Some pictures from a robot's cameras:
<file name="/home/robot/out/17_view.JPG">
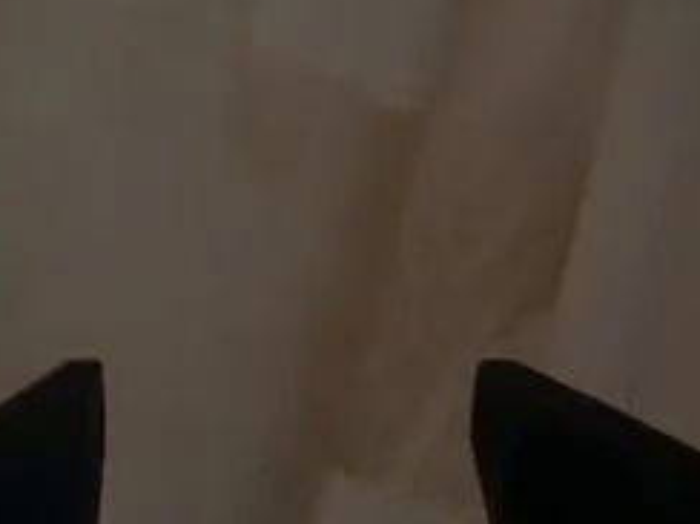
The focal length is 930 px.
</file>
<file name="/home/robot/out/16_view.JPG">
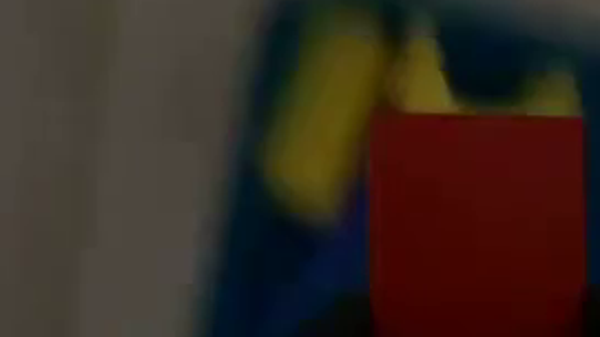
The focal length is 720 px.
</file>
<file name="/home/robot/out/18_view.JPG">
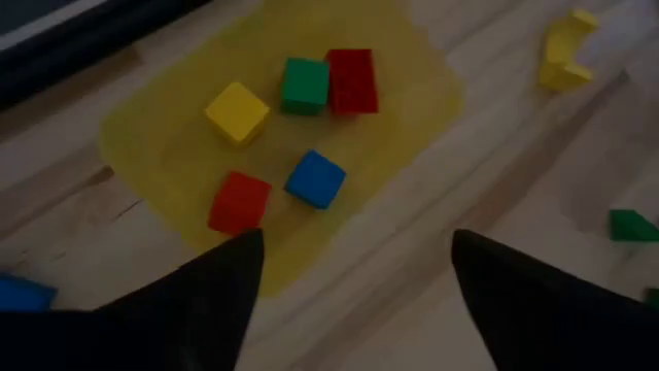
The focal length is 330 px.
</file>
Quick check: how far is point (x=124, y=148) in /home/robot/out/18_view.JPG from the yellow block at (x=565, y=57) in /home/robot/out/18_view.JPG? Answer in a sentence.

distance from point (x=124, y=148) in /home/robot/out/18_view.JPG to the yellow block at (x=565, y=57) in /home/robot/out/18_view.JPG is roughly 0.371 meters

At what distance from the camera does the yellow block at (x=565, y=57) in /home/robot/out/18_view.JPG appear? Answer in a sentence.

Measured from the camera, the yellow block at (x=565, y=57) in /home/robot/out/18_view.JPG is 0.299 meters away.

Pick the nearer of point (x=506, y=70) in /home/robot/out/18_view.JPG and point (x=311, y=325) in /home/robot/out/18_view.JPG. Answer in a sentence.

Weighing point (x=506, y=70) in /home/robot/out/18_view.JPG against point (x=311, y=325) in /home/robot/out/18_view.JPG for camera distance, the nearer is point (x=311, y=325) in /home/robot/out/18_view.JPG.

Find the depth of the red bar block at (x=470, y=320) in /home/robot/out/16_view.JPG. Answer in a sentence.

From where the picture was taken, the red bar block at (x=470, y=320) in /home/robot/out/16_view.JPG is about 0.089 meters away.

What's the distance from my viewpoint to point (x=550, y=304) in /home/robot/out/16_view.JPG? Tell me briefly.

Point (x=550, y=304) in /home/robot/out/16_view.JPG appears at a camera distance of 0.088 meters.

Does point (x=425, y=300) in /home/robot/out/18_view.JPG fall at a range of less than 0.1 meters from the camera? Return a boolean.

false

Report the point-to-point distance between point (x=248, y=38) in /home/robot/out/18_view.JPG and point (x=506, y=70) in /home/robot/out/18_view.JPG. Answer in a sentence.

The segment joining point (x=248, y=38) in /home/robot/out/18_view.JPG and point (x=506, y=70) in /home/robot/out/18_view.JPG has a length of 0.226 meters.

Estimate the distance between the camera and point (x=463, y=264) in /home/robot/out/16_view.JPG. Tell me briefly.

The depth of point (x=463, y=264) in /home/robot/out/16_view.JPG is 0.090 meters.

